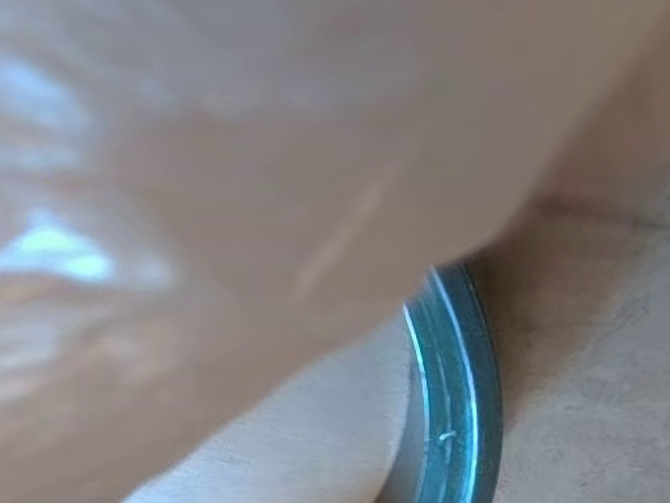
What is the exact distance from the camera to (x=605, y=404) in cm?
14.6

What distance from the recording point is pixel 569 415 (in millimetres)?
147

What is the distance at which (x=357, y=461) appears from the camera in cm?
13.6

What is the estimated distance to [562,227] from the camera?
0.111 m

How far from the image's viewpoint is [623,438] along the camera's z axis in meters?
0.152

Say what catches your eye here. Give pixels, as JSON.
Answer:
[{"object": "hoop", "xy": [459, 414]}]

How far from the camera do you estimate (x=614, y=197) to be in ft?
0.354

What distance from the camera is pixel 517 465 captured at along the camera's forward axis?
159 mm
